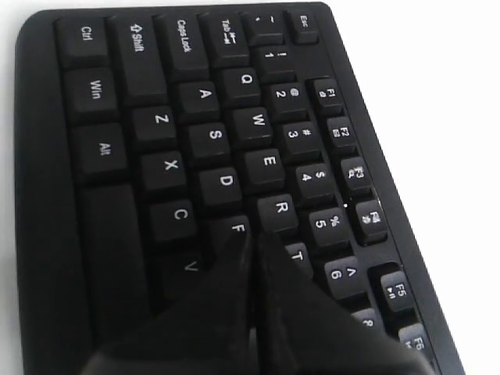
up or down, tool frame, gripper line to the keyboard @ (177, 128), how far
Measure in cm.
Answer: Up: 3.7 cm.
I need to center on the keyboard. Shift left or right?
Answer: Left.
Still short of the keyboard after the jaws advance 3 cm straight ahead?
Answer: Yes.
